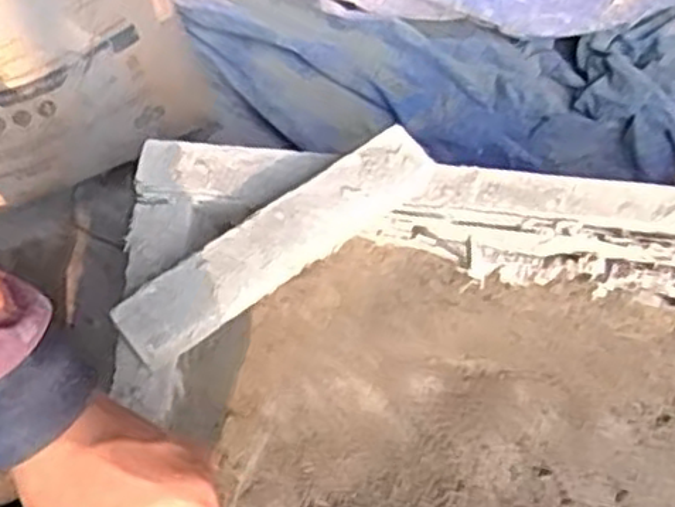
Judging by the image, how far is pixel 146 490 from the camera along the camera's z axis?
1.179 feet

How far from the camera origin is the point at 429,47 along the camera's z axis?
3.759 feet

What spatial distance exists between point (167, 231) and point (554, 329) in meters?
0.388

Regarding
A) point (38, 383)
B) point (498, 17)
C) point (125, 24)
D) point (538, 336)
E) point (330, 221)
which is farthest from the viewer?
point (498, 17)

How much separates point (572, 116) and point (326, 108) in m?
0.310

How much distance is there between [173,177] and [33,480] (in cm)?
41.7

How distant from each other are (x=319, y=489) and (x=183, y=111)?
47.9cm

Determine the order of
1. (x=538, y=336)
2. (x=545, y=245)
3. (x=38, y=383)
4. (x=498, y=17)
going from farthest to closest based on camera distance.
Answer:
(x=498, y=17)
(x=538, y=336)
(x=545, y=245)
(x=38, y=383)

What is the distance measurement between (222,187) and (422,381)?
329 mm

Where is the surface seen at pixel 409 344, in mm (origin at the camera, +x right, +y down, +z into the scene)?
(72, 92, 906)

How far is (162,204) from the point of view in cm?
73.6

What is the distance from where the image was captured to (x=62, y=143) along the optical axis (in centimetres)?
100.3

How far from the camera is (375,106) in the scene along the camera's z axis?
114.9 cm

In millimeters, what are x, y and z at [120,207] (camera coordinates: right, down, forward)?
(-270, -57, 1113)

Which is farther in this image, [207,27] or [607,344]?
[207,27]

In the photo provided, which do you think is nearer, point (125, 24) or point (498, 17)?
point (125, 24)

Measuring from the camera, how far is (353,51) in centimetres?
114.2

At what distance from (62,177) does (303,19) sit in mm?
367

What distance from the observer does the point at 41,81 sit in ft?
3.122

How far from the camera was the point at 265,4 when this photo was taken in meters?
1.149

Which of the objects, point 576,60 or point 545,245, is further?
point 576,60

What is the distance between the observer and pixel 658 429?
3.183 ft

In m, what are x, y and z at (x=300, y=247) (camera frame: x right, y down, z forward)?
(-0.028, -0.005, 0.684)
